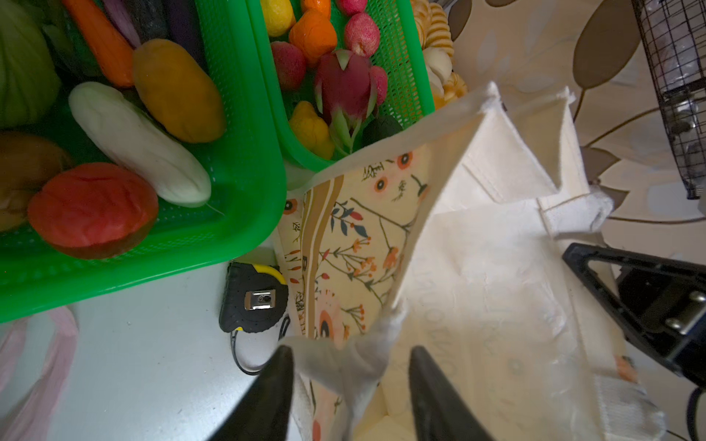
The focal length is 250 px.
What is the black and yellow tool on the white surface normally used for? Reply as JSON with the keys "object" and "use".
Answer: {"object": "tape measure", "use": "measuring lengths"}
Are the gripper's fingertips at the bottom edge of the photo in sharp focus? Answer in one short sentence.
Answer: No, they look blurry.
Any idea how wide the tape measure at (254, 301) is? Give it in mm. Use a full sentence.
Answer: To grasp the tape measure at (254, 301), the gripper must open about 67 millimetres.
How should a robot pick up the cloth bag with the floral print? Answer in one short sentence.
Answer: Pinch a fold or edge of the fabric firmly and lift slowly, since it is soft and changes shape.
